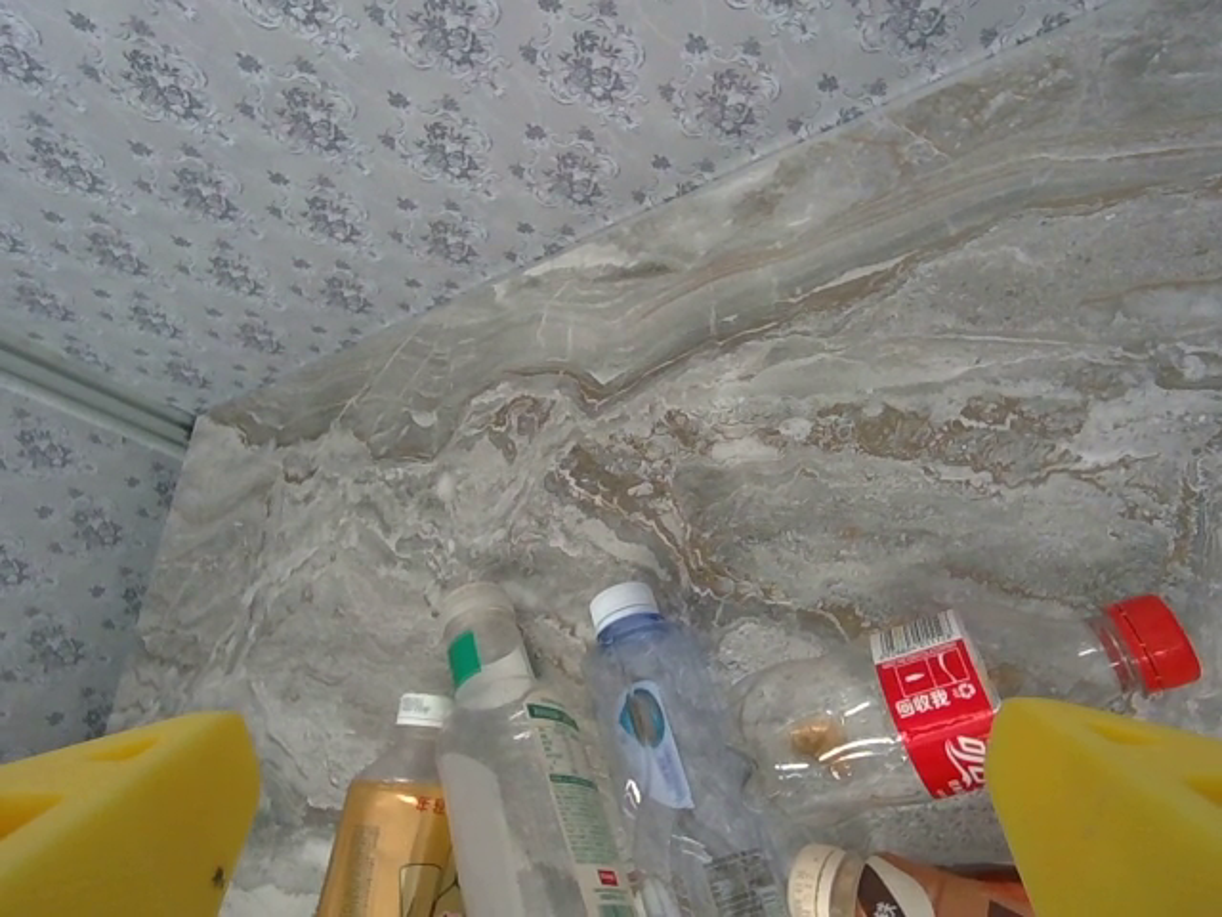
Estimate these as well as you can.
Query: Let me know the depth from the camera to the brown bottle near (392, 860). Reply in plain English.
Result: 13.4 inches from the camera.
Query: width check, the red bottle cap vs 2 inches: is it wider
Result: No
